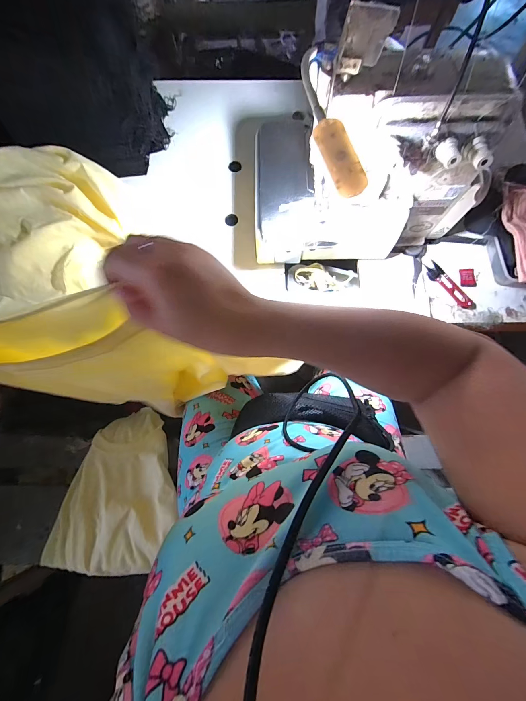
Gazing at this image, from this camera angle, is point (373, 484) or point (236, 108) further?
point (236, 108)

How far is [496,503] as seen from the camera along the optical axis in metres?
0.178

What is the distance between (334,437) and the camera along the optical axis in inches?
14.77

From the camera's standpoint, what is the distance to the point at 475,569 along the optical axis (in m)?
0.148

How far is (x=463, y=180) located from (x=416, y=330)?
274 mm

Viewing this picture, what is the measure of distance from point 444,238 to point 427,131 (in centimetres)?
24.4

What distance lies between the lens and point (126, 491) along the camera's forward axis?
59.5 cm

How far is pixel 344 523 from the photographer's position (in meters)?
0.206

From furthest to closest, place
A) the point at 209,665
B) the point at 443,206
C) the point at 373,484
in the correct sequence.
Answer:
the point at 443,206, the point at 373,484, the point at 209,665

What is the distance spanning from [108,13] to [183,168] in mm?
204

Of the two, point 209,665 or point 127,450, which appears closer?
point 209,665

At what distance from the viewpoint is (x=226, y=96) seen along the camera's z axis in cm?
55.7

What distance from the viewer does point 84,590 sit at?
102.6 centimetres

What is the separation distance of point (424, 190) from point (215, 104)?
449 millimetres

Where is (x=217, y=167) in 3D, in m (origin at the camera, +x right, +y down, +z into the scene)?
(-0.088, -0.355, 0.546)

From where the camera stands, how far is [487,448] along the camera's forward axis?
19.5 centimetres

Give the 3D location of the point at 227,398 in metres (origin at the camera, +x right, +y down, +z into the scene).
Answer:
(-0.068, 0.093, 0.547)

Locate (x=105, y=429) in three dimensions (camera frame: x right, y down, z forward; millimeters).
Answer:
(-369, 186, 663)

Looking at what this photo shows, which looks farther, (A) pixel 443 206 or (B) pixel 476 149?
(A) pixel 443 206

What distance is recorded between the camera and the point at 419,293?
0.479 m

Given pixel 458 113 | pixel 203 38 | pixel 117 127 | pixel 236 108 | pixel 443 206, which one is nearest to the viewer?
pixel 458 113

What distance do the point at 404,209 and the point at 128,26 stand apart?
0.501 metres

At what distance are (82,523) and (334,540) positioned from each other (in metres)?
0.616
